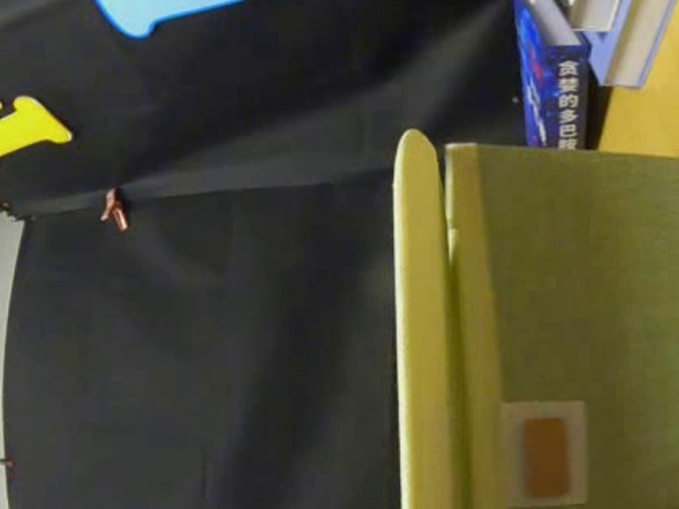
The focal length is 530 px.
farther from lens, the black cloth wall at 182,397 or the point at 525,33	the black cloth wall at 182,397
